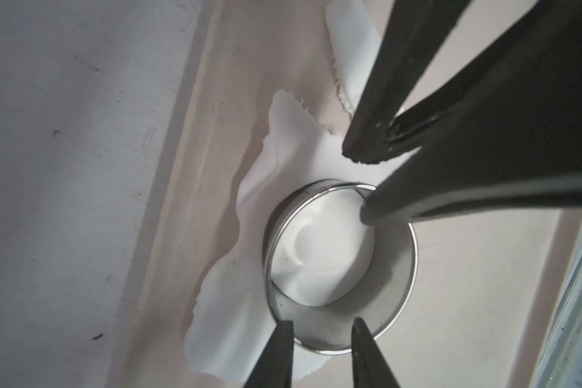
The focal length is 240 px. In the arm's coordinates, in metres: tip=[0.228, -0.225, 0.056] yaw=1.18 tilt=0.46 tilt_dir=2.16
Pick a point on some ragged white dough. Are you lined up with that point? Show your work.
Ragged white dough: at (239, 292)
Going straight down, the gripper lands at: (279, 274)
Offset right in the picture: about -0.020 m
Offset up in the picture: about -0.008 m
Picture right, in the arm's axes = (cos(yaw), sin(yaw)) = (cos(1.18), sin(1.18)) = (0.381, 0.925)
Picture up, in the arm's axes = (-sin(yaw), cos(yaw)) = (-0.925, 0.381)
Move = offset right * picture right + offset up * picture up = -0.020 * (0.381, 0.925) + (-0.008) * (-0.925, 0.381) = (0.000, -0.022) m
Goal = tip + move = (0.228, -0.225) + (0.000, -0.022) = (0.228, -0.247) m
Distance to move = sqrt(0.000^2 + (-0.022)^2) = 0.022 m
Lined up (within 0.02 m)? 0.022 >= 0.02, so no
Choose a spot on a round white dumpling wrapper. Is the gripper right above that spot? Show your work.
Round white dumpling wrapper: at (320, 255)
Going straight down, the gripper lands at: (279, 274)
Offset right in the picture: about 0.023 m
Offset up in the picture: about 0.007 m
Picture right, in the arm's axes = (cos(yaw), sin(yaw)) = (cos(1.18), sin(1.18)) = (0.381, 0.925)
Picture up, in the arm's axes = (-sin(yaw), cos(yaw)) = (-0.925, 0.381)
Move = offset right * picture right + offset up * picture up = 0.023 * (0.381, 0.925) + 0.007 * (-0.925, 0.381) = (0.002, 0.024) m
Goal = tip + move = (0.228, -0.225) + (0.002, 0.024) = (0.230, -0.201) m
Distance to move = sqrt(0.002^2 + 0.024^2) = 0.024 m
Lined up (within 0.02 m)? 0.024 >= 0.02, so no
